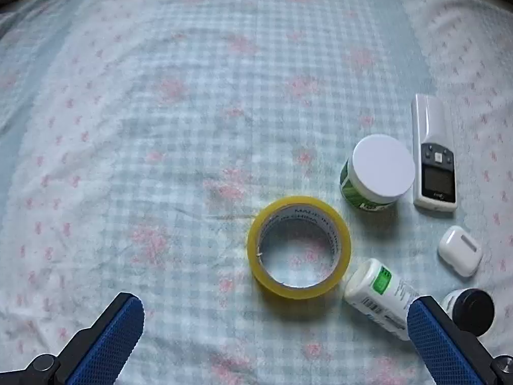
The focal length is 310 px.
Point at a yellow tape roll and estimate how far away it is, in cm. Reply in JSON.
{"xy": [297, 207], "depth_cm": 29.9}
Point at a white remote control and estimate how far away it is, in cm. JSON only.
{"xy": [436, 189], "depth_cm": 33.1}
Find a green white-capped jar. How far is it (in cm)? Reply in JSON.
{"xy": [379, 168], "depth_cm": 29.4}
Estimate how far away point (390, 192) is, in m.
0.287
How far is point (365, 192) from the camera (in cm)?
29.5
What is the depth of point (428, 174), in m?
0.337
